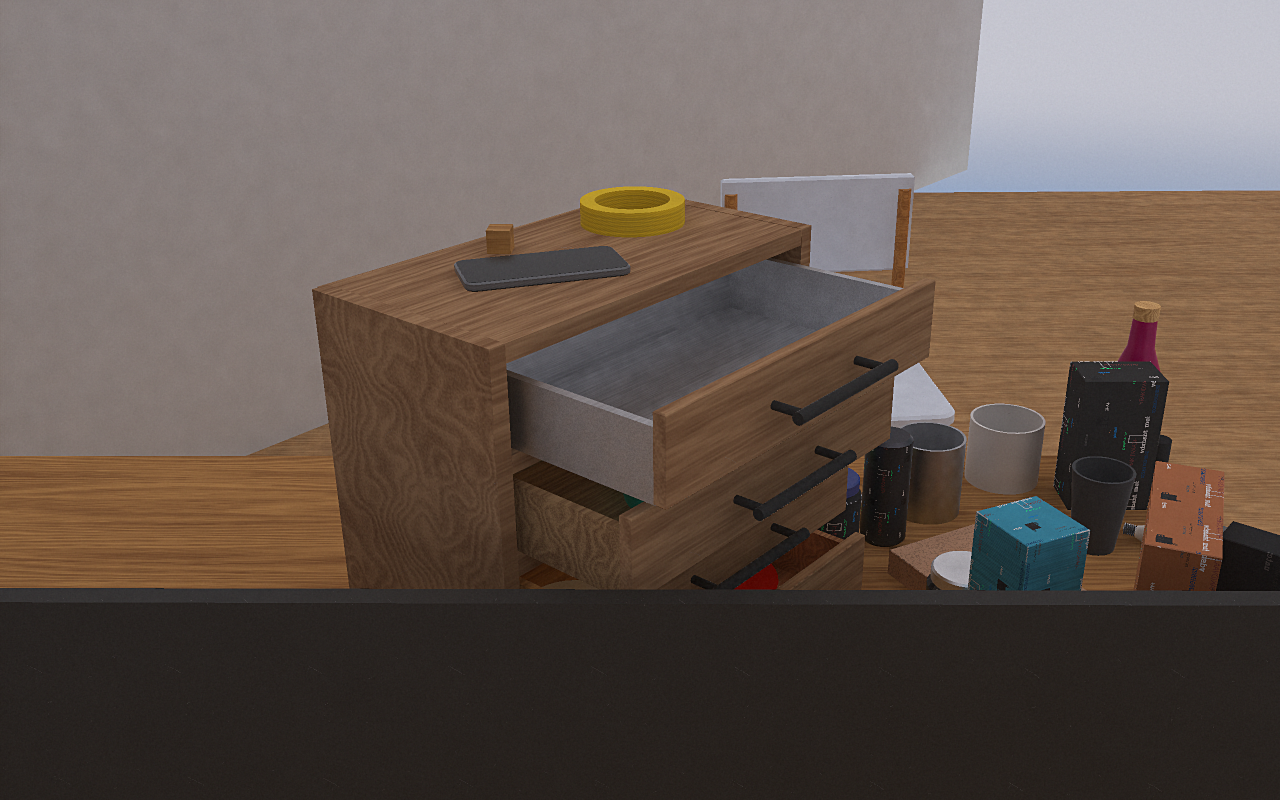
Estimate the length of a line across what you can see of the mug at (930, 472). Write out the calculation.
Actual size ≈ 6.2 cm
Edges: (911, 474), (962, 470)
Apparent size = sqrt((962 - 911)^2 + (474 - 470)^2) = 51 px
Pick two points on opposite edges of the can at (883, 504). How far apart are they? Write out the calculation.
Actual size ≈ 14.0 cm
Edges: (880, 546), (890, 430)
Apparent size = sqrt((890 - 880)^2 + (546 - 430)^2) = 116 px
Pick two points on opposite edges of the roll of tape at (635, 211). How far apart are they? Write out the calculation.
Actual size ≈ 10.2 cm
Edges: (580, 211), (684, 211)
Apparent size = 684 - 580 = 104 px
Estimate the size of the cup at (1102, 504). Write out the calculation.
Actual size ≈ 11.3 cm
Edges: (1101, 555), (1104, 457)
Apparent size = sqrt((1104 - 1101)^2 + (555 - 457)^2) = 98 px
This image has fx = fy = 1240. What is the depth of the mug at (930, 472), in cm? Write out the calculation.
Depth = focal length * actual size / apparent size = 1240 * 6.2 / 51 = 150.7 cm
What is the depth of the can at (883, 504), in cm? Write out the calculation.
Depth = focal length * actual size / apparent size = 1240 * 14.0 / 116 = 149.7 cm
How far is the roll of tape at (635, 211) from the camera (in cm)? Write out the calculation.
Depth = focal length * actual size / apparent size = 1240 * 10.2 / 104 = 121.6 cm
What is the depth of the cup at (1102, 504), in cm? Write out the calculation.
Depth = focal length * actual size / apparent size = 1240 * 11.3 / 98 = 143.0 cm
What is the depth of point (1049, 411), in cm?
359.0
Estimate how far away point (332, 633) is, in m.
0.95
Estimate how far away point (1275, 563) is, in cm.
107.0
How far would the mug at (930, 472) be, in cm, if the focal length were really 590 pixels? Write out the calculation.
Depth = focal length * actual size / apparent size = 590 * 6.2 / 51 = 71.7 cm
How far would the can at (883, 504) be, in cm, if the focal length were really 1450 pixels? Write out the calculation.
Depth = focal length * actual size / apparent size = 1450 * 14.0 / 116 = 175.0 cm
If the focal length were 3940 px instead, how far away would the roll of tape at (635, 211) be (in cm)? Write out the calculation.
Depth = focal length * actual size / apparent size = 3940 * 10.2 / 104 = 386.4 cm
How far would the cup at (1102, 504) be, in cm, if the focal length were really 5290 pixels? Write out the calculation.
Depth = focal length * actual size / apparent size = 5290 * 11.3 / 98 = 610.0 cm
